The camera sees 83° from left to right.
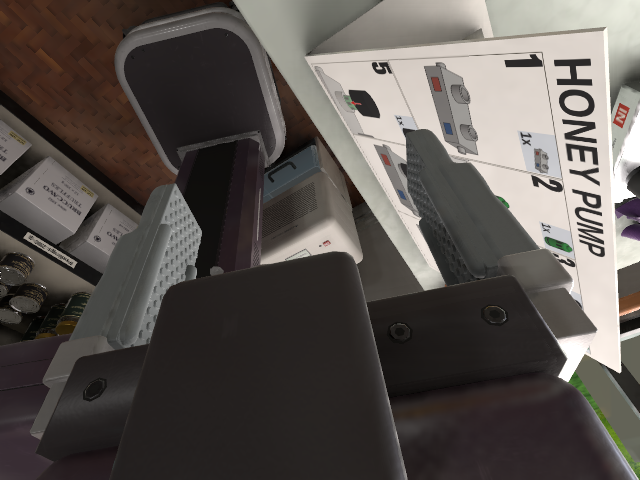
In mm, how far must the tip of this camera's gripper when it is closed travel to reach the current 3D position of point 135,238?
66

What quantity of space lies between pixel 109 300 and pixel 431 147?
0.379ft

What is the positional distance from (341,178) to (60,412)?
4.592ft

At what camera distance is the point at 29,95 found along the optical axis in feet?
3.973

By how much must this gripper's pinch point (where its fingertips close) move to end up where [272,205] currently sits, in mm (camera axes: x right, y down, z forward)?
(-151, -93, 1074)

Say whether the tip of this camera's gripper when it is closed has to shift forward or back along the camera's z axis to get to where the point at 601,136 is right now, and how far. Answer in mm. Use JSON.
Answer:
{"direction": "forward", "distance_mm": 56}

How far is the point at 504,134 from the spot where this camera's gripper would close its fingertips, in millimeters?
193

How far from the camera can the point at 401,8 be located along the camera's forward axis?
38.6cm

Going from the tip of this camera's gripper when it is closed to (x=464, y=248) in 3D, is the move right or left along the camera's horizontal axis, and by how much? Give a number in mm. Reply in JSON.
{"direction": "right", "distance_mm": 48}

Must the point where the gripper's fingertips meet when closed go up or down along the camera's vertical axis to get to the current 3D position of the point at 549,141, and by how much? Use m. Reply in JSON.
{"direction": "up", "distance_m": 0.043}

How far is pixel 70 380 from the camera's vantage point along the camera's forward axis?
0.075 meters

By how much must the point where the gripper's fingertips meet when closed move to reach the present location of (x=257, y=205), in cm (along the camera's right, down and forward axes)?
(-14.5, -6.2, 74.7)

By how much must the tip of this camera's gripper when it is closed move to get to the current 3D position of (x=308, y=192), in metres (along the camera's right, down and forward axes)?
(-0.026, -0.128, 1.004)

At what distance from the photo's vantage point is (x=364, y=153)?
1.601ft

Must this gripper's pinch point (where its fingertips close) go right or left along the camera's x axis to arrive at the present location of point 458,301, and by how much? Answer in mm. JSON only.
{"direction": "right", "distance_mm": 37}

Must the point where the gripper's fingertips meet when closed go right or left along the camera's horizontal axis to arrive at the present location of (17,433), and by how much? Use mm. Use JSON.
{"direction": "left", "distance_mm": 212}

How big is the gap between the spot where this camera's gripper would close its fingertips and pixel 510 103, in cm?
17.7

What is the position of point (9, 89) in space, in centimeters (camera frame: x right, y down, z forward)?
(-102.0, -49.4, 119.3)

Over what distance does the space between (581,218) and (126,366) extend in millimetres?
315

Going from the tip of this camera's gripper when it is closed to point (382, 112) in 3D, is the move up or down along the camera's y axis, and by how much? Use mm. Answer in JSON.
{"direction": "up", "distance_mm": 108}
